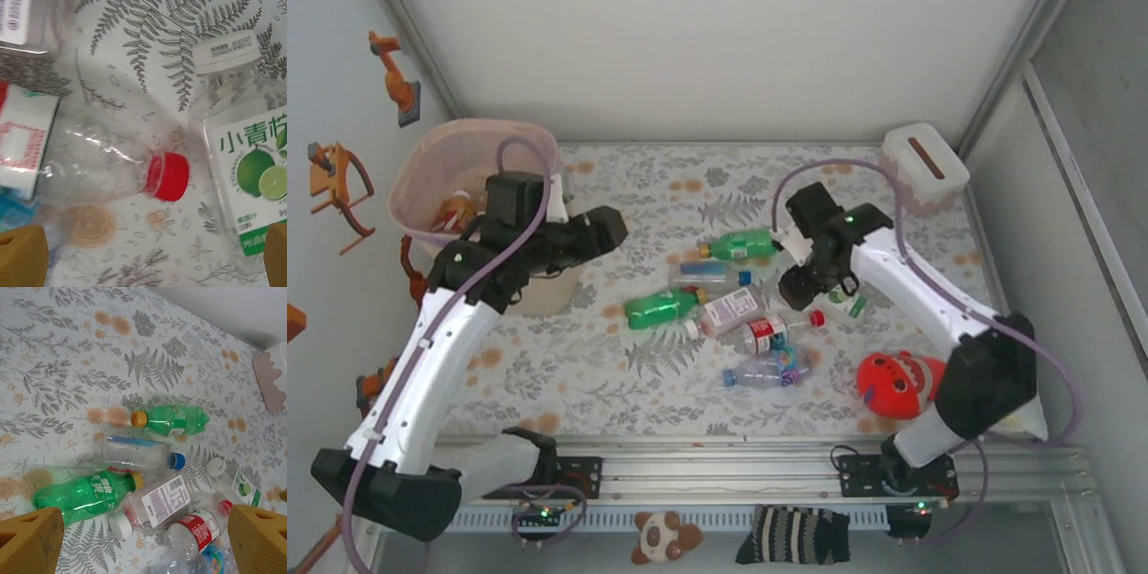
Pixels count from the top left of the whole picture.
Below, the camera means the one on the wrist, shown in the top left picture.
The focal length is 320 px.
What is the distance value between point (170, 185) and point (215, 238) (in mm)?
85

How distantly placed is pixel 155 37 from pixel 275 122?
0.310 ft

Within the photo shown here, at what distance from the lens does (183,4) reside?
0.205 meters

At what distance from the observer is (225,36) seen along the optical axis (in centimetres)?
17.5

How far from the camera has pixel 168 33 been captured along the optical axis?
0.210 metres

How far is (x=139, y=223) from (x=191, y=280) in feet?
0.226

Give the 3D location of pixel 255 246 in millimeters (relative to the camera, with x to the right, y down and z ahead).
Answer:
(74, 68, 211)

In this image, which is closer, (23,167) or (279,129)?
(23,167)

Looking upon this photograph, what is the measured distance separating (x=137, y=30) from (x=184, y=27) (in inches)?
1.25

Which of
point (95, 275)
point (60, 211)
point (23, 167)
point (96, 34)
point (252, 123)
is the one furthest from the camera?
point (95, 275)

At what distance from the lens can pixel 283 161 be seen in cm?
19.7

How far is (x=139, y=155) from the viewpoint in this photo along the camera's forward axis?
210mm

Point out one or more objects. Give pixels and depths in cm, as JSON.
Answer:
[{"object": "lime-labelled bottle", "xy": [259, 165], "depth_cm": 19.6}]

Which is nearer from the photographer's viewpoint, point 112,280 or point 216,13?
point 216,13

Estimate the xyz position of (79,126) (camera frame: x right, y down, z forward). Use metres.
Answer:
(-0.036, -0.010, 0.184)

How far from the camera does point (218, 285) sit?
0.268 m

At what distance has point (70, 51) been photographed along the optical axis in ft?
0.684

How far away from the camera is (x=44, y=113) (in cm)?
16.5
